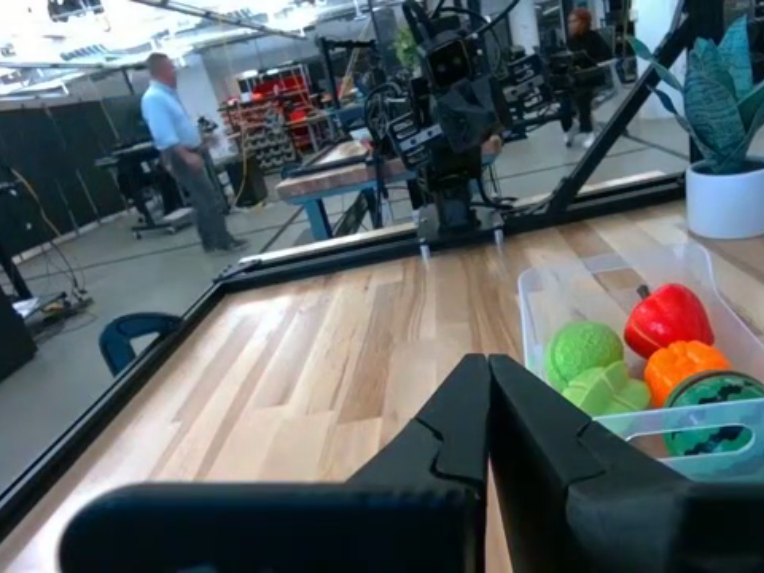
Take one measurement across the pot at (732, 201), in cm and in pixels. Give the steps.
Actual span: about 7.0 cm
Edge pixels: (735, 174), (735, 237)
Span in the image = 237 - 174 = 63 px
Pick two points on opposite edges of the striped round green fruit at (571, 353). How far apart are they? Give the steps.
Actual span: about 5.4 cm
Edge pixels: (546, 367), (613, 331)
Span in the image = sqrt((613 - 546)^2 + (367 - 331)^2) = 76 px
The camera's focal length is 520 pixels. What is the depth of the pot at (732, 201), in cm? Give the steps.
Distance = focal length * actual span / span in the image = 520 * 7.0 / 63 = 57.8 cm
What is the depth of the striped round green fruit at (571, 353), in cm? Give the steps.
Distance = focal length * actual span / span in the image = 520 * 5.4 / 76 = 36.9 cm
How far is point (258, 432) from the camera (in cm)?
42.7
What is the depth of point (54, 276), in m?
4.00
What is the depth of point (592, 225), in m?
0.71
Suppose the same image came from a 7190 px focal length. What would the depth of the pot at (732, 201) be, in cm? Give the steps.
Distance = focal length * actual span / span in the image = 7190 * 7.0 / 63 = 798.9 cm
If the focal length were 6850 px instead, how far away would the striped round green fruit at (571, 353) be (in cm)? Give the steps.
Distance = focal length * actual span / span in the image = 6850 * 5.4 / 76 = 486.7 cm
